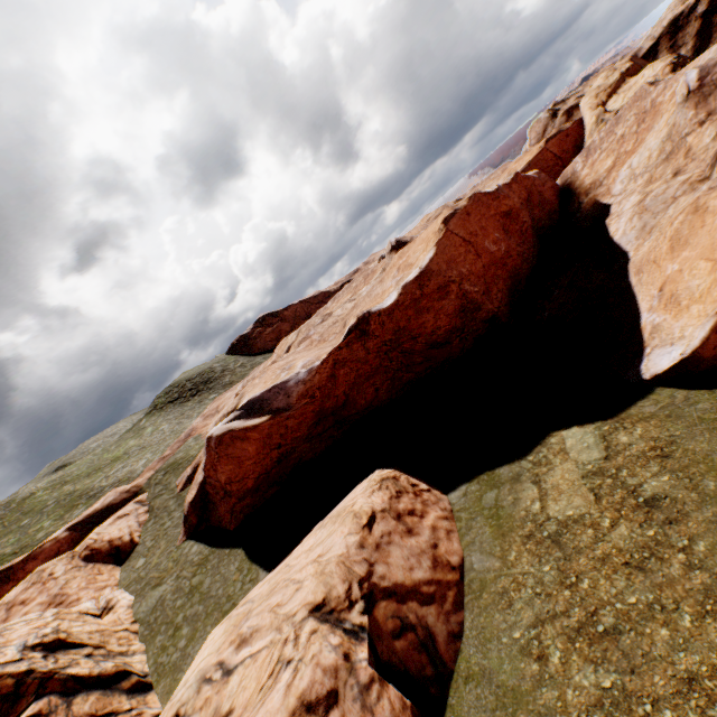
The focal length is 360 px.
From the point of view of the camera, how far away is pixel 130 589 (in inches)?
826

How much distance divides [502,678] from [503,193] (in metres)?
28.7

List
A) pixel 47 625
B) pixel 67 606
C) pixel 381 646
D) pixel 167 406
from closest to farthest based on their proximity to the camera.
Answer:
pixel 381 646 → pixel 47 625 → pixel 67 606 → pixel 167 406

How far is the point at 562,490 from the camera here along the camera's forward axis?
12906 millimetres

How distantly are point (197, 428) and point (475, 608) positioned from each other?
3644cm

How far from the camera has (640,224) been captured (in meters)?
20.6

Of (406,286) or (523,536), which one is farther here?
(406,286)

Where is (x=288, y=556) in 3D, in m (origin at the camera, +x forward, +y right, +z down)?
(15.77, -3.08, 8.70)

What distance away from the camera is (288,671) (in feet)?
28.5

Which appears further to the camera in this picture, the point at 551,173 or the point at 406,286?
the point at 551,173

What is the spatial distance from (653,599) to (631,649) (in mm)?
1409

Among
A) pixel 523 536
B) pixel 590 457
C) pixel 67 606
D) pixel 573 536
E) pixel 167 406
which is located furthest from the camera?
pixel 167 406

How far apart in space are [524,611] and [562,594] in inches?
46.1

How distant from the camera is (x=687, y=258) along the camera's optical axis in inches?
607

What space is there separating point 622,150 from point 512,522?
31.3 m

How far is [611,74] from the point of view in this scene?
4350cm

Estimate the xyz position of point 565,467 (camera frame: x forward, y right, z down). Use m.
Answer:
(13.66, 7.88, 4.16)

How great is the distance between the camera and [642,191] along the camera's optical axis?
23.5m

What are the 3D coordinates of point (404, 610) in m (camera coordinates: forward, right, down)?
(10.69, 1.39, 7.50)

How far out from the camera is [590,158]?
3216 cm

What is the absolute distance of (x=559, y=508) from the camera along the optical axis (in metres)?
12.4

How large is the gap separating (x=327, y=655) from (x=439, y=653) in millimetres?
3442

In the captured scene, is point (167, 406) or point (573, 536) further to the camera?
point (167, 406)
